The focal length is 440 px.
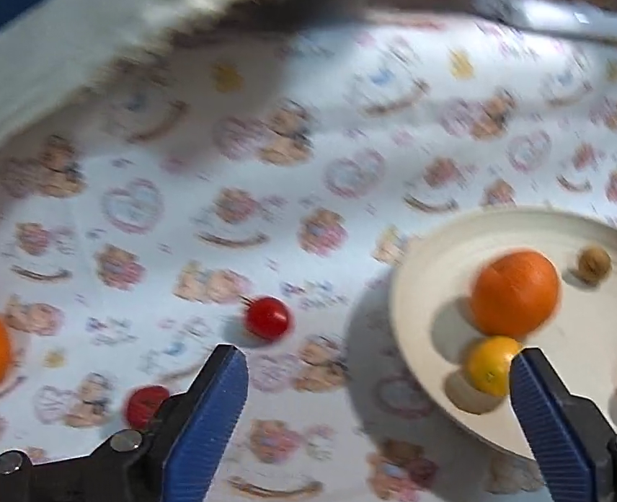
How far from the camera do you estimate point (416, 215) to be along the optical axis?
0.29 m

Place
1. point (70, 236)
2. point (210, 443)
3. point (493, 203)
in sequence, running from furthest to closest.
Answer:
point (493, 203) > point (70, 236) > point (210, 443)

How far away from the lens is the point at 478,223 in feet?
0.90

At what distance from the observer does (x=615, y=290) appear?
23.3cm

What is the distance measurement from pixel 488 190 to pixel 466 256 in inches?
2.42

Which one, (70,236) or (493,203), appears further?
(493,203)

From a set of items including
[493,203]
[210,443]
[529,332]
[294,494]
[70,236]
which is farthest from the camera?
[493,203]

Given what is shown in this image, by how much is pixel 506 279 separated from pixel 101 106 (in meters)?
0.23

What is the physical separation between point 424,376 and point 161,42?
0.544 ft

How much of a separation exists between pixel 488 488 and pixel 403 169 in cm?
18.7

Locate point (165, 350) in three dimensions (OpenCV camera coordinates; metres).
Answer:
(-0.084, 0.057, 0.243)

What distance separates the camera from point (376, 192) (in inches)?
10.70

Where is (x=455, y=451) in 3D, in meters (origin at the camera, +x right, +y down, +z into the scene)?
(0.064, 0.092, 0.178)

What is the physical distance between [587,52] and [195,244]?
0.942 ft

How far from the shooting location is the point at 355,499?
0.546ft

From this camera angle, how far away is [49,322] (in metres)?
0.26

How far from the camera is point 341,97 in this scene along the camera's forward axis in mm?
226

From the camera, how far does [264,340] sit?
0.802 feet

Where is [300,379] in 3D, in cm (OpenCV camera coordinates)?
(-0.5, 6.6, 22.1)

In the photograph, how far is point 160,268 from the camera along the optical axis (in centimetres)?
26.6

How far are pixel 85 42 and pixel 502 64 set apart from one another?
0.23m

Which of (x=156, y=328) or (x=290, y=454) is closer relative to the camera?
(x=290, y=454)

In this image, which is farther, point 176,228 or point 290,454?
point 176,228
